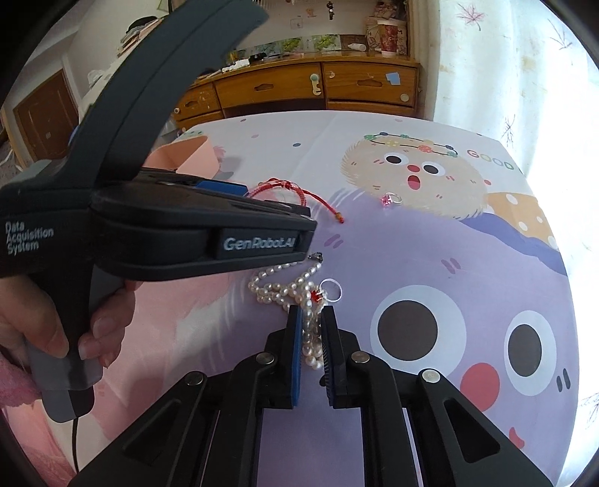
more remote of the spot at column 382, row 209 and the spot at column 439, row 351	The spot at column 382, row 209.
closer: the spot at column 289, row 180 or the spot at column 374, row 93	The spot at column 289, row 180.
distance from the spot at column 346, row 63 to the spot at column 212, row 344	883 mm.
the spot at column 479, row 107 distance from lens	304 mm.
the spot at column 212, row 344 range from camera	140 mm.
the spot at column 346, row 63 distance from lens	587 mm.
